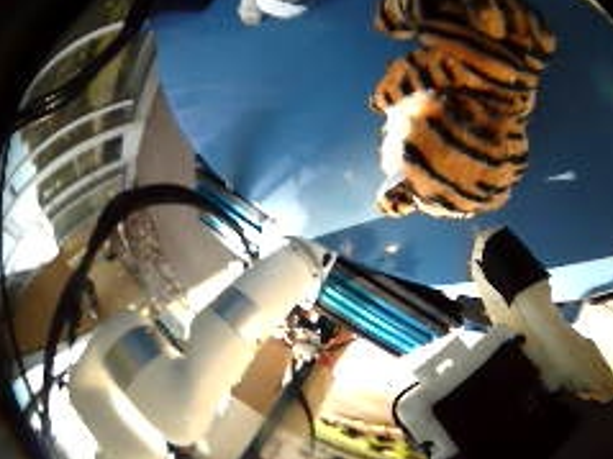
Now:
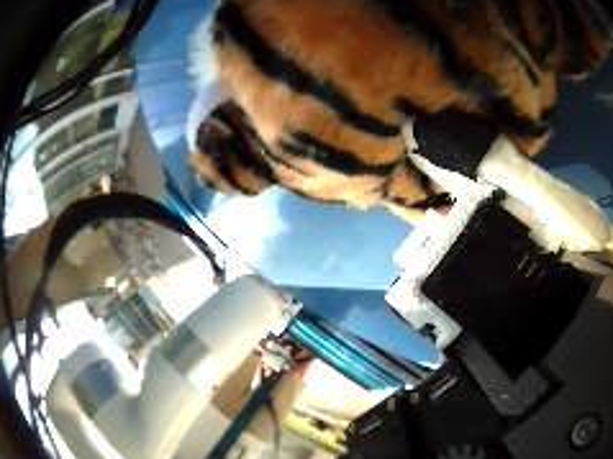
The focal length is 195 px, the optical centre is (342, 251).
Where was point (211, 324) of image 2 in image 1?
[256, 282]
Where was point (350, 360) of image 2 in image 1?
[378, 320]
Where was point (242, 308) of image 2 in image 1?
[281, 270]
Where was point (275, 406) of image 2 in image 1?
[308, 401]
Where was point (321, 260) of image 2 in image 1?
[349, 199]
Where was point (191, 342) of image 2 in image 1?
[238, 299]
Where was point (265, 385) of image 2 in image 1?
[296, 381]
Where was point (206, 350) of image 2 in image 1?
[252, 303]
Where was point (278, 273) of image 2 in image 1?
[314, 224]
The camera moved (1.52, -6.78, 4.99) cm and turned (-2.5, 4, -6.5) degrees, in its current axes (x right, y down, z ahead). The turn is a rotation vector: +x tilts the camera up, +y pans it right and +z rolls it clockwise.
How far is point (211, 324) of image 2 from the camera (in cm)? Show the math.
In image 1: (256, 282)
Lens distortion: too large to triangulate
Estimated depth ≈ 19.4 cm
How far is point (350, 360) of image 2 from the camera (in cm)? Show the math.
In image 1: (378, 320)
Lens distortion: too large to triangulate
Estimated depth ≈ 31.0 cm
